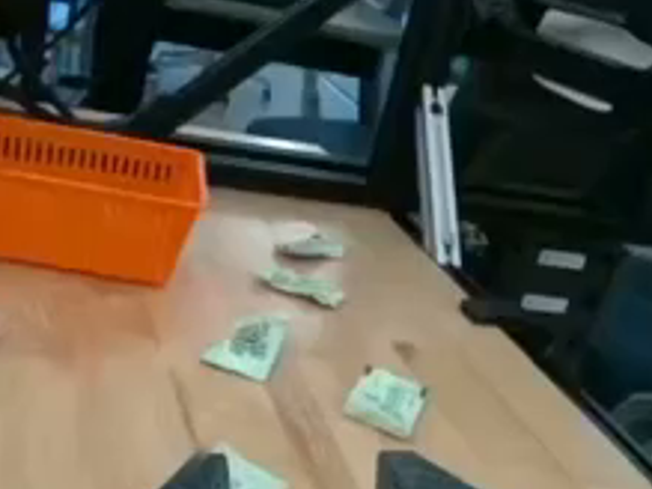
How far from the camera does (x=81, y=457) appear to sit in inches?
14.92

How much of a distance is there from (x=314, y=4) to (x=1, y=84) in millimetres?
248

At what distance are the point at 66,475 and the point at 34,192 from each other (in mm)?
203

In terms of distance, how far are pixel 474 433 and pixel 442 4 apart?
410 millimetres

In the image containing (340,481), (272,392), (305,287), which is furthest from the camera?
(305,287)

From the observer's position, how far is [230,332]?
0.522 metres

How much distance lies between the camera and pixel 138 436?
404 mm

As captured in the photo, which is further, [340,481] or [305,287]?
[305,287]

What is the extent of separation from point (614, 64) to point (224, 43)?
62.0 cm

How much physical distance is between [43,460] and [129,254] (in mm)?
189

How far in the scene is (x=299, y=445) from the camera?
0.432m

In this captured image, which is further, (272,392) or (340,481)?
(272,392)

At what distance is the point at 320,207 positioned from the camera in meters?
0.787

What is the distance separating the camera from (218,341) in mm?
510

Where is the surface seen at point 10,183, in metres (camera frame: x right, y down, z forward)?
(-0.174, -0.033, 0.516)

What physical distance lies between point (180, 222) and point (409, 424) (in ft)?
0.555

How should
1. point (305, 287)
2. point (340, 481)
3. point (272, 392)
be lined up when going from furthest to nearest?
point (305, 287)
point (272, 392)
point (340, 481)

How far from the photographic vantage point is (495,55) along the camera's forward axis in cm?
92.4

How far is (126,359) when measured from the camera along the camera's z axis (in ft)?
1.531

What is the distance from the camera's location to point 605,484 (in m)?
0.471

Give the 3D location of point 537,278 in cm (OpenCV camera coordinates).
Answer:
(18.8, 3.3, 90.5)

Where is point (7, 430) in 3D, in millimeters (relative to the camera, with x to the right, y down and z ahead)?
(-133, 77, 384)
